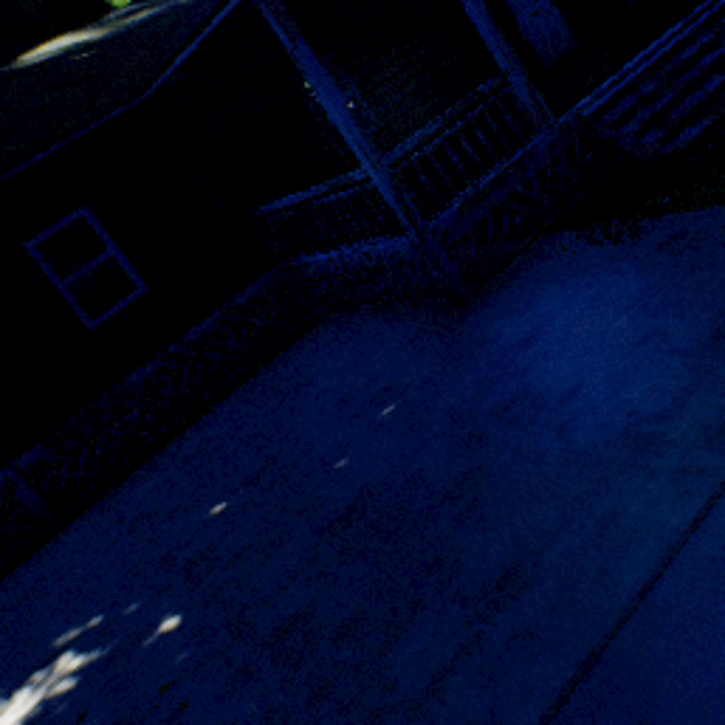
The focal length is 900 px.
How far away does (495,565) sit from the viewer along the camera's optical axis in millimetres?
6144

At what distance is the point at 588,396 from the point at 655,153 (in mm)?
5232

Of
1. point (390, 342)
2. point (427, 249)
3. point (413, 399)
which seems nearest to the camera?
point (413, 399)

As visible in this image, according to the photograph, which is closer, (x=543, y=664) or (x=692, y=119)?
(x=543, y=664)

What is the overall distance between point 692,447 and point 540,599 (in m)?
1.37

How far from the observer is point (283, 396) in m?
12.6

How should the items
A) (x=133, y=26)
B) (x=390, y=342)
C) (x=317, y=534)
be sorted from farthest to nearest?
(x=133, y=26) > (x=390, y=342) > (x=317, y=534)

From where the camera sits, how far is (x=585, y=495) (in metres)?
6.13

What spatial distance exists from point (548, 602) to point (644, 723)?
1.22m

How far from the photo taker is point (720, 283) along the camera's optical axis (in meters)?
7.36

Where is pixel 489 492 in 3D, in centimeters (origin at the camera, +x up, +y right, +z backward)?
(-94, 100, -697)

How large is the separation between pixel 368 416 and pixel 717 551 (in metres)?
5.42

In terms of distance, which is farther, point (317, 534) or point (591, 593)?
point (317, 534)

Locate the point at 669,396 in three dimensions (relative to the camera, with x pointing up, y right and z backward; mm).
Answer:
(-229, 2259, -6440)

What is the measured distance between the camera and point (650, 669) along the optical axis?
4539mm

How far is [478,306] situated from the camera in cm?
1078

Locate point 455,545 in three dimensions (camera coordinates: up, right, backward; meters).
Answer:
(-1.25, 0.71, -6.66)

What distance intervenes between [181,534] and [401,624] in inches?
184

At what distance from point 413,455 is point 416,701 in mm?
3035

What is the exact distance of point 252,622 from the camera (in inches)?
303

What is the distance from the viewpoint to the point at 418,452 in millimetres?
8360

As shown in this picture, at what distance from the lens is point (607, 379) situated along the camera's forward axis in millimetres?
7239

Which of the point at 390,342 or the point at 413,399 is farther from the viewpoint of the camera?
the point at 390,342
